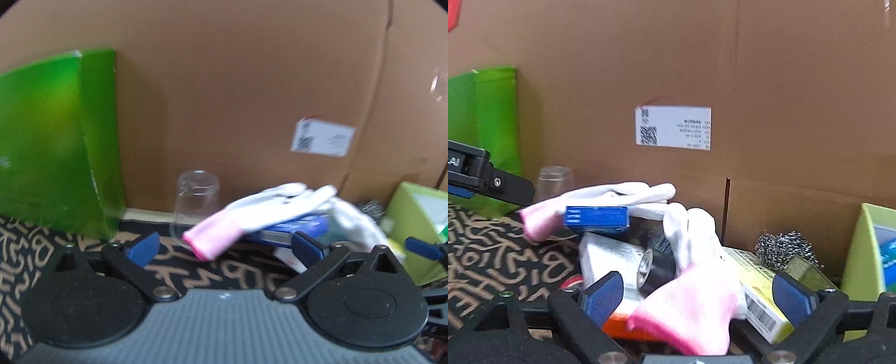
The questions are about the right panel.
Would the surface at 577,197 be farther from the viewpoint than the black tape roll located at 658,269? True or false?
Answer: true
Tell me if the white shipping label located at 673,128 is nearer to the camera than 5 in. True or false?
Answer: false
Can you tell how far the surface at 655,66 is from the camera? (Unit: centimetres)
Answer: 26.4
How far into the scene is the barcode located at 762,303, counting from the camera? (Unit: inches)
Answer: 7.0
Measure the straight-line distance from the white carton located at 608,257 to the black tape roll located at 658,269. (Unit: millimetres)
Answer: 49
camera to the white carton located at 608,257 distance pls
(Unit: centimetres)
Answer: 22.3
